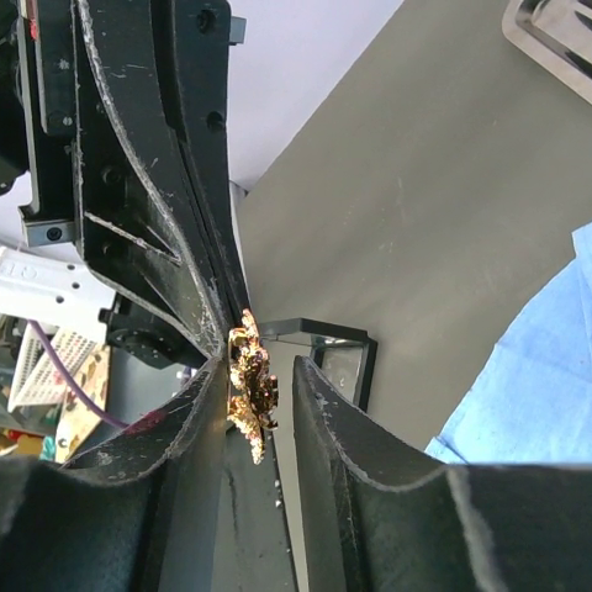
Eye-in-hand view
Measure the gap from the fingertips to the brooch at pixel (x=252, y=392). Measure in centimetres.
about 1.6 centimetres
